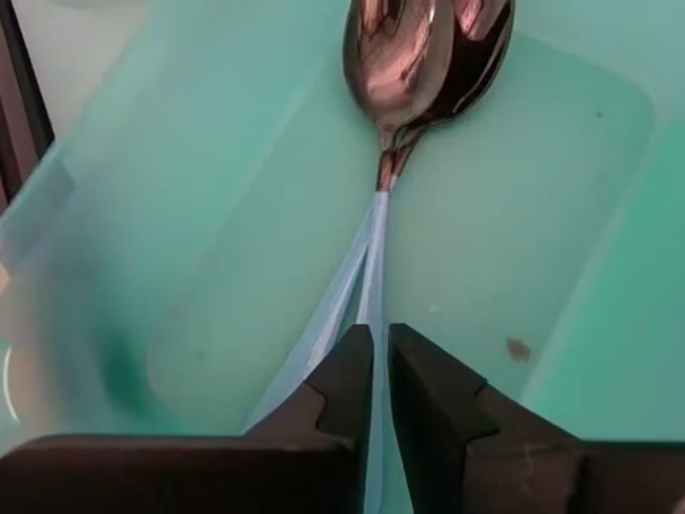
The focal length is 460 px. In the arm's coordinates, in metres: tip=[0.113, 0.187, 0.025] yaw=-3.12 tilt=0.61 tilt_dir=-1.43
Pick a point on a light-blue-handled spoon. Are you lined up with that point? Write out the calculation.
Light-blue-handled spoon: at (423, 57)
Spot straight below the gripper: (376, 350)
Error right in the picture ≈ 0.016 m
Error up in the picture ≈ 0.083 m
Picture right, in the arm's axes = (cos(yaw), sin(yaw)) = (cos(-3.12), sin(-3.12)) = (-1.000, -0.022)
Picture up, in the arm's axes = (-sin(yaw), cos(yaw)) = (0.022, -1.000)
Move = error right × picture right + error up × picture up = 0.016 × (-1.000, -0.022) + 0.083 × (0.022, -1.000) = (-0.014, -0.083) m
New position = tip + move = (0.113, 0.187) + (-0.014, -0.083) = (0.099, 0.104) m
Distance to move = √((-0.014)² + (-0.083)²) = 0.084 m
Lined up (within 0.02 m)? 0.084 ≥ 0.02, so no
